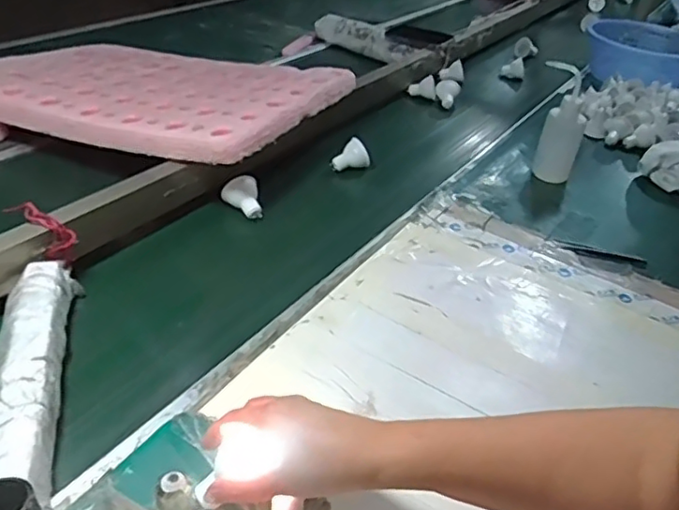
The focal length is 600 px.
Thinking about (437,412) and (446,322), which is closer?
(437,412)

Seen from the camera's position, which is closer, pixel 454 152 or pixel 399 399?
pixel 399 399

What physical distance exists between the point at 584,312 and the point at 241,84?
0.624 m

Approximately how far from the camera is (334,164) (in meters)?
0.949

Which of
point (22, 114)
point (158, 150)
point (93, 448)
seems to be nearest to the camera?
point (93, 448)

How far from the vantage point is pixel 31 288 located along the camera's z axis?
61.6 centimetres

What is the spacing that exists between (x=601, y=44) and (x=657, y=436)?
123.1 cm

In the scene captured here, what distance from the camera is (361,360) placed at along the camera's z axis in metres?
0.613

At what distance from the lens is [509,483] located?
374mm

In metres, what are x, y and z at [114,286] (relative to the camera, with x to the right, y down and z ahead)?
(-0.248, 0.035, 0.712)

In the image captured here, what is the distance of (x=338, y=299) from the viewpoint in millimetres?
691

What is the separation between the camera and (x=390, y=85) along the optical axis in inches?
48.99

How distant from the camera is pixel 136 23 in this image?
150.9cm

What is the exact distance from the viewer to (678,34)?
1.455 meters

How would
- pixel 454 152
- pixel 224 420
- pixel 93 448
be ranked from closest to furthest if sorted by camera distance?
pixel 224 420 < pixel 93 448 < pixel 454 152

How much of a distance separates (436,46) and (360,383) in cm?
94.7

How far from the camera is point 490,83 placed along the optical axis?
139.5 cm

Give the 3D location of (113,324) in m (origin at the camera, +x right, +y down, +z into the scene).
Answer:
(-0.231, 0.073, 0.659)

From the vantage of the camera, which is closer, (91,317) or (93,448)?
(93,448)

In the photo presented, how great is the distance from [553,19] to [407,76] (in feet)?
4.119

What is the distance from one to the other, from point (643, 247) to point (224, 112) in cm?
61.8

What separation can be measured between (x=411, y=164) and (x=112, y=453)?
24.33 inches

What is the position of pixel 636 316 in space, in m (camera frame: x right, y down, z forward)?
(0.356, 0.074, 0.688)
